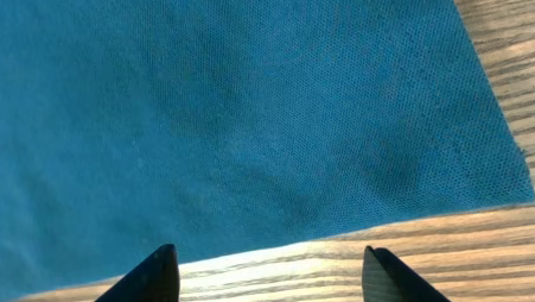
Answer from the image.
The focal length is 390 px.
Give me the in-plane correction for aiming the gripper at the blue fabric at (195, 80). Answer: Left: 1.4 inches; up: 0.8 inches
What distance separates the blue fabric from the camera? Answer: 6.4 inches
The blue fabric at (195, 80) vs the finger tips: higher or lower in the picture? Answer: Higher
